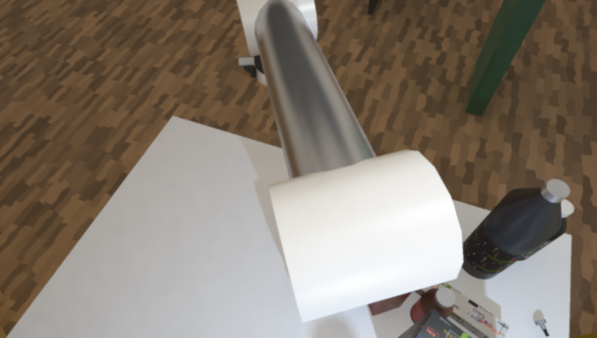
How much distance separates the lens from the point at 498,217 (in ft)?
1.92

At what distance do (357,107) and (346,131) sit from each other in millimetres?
1835

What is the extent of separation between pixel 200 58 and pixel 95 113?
2.437 ft

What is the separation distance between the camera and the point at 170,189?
2.990ft

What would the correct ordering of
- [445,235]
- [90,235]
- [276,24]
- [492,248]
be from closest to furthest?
1. [445,235]
2. [276,24]
3. [492,248]
4. [90,235]

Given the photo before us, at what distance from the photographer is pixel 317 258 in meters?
0.21

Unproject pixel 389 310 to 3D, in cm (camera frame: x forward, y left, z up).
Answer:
(71.7, -18.3, -28.4)

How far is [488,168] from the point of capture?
5.873ft

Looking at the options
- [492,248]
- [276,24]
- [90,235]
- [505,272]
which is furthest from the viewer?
[90,235]

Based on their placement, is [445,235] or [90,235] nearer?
[445,235]

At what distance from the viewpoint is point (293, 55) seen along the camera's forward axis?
37.6 centimetres

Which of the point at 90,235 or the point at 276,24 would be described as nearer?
the point at 276,24

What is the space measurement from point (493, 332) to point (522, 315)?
0.310 ft

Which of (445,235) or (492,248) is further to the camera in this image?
(492,248)

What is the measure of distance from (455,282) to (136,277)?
2.268 ft

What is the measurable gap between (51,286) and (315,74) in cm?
80.8

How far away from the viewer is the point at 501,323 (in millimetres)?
660

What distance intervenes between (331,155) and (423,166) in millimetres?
65

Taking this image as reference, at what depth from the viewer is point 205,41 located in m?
2.48

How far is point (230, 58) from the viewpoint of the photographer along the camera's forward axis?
2.37 meters

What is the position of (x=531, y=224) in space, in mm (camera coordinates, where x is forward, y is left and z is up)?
(538, -351, -84)

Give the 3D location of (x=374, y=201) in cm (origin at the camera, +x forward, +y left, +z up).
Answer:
(21.6, -4.6, -2.0)

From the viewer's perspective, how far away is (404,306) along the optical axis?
2.374 feet
